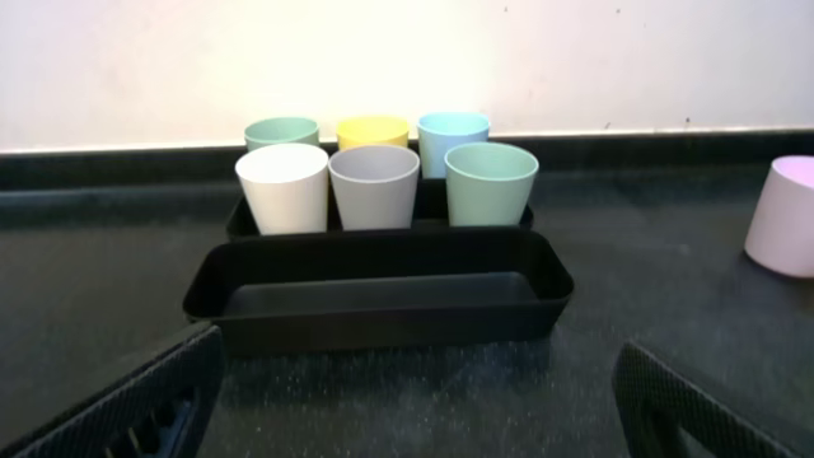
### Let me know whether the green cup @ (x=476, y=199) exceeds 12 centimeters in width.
Nope

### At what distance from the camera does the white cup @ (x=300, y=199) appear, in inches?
13.0 inches

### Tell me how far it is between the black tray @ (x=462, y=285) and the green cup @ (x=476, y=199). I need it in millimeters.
71 millimeters

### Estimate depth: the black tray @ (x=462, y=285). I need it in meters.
0.334 meters

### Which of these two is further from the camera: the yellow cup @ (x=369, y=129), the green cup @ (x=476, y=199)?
The yellow cup

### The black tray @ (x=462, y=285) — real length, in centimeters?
25.9 centimeters

